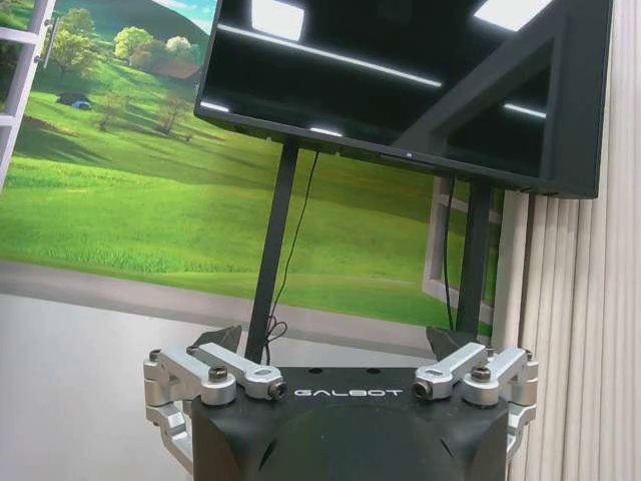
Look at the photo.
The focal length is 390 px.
> Let me know the depth of the spot at (163, 88).
1111 mm
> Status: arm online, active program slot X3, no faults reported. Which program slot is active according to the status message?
Slot X3
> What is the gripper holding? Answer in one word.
Nothing
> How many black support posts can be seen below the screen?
There are two black support posts.
> How far is the black television located at (411, 79) from where the picture was taken?
905 mm
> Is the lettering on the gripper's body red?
No, it's white.
